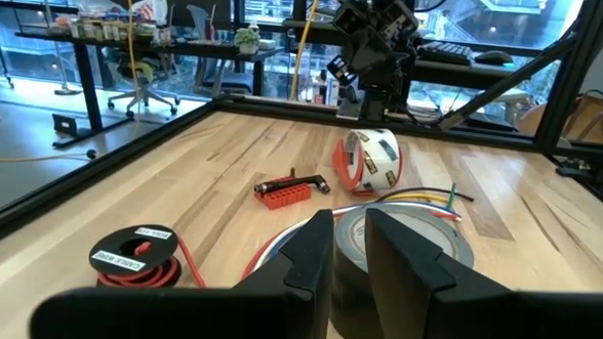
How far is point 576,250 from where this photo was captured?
0.376m

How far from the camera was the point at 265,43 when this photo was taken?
2289mm

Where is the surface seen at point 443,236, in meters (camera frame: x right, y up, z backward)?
(0.115, -0.054, -0.263)

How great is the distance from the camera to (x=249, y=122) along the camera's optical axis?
731 mm

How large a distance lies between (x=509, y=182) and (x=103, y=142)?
2.899 m

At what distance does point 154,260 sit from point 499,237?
381mm

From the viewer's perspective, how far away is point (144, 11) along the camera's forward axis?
2.976 metres

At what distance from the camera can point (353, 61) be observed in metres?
0.543

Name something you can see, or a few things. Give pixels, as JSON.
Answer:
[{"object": "red wire", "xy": [136, 279]}]

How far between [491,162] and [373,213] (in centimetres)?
61.5

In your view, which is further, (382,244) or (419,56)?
(419,56)

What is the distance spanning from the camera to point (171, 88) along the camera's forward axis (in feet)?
11.406

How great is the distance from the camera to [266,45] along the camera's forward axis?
2.269m

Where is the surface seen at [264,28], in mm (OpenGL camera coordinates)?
(-359, 1369, -3216)

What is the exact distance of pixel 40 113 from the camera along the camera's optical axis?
10.499 feet

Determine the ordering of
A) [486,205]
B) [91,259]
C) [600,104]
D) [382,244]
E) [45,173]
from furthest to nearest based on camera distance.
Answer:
[45,173]
[600,104]
[486,205]
[91,259]
[382,244]

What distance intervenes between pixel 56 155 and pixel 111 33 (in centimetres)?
97.5

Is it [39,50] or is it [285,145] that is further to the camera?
[39,50]
